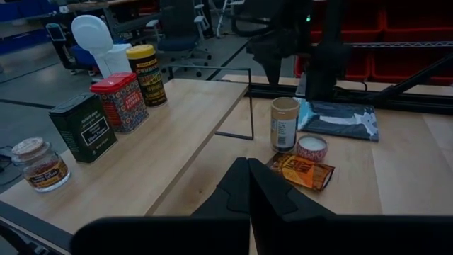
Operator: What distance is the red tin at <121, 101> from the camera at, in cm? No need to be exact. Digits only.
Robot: 35
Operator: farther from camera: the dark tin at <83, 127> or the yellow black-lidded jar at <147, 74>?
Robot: yellow black-lidded jar
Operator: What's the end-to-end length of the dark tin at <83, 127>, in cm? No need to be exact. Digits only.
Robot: 8
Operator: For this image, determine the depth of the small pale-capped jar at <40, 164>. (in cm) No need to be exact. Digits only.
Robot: 26
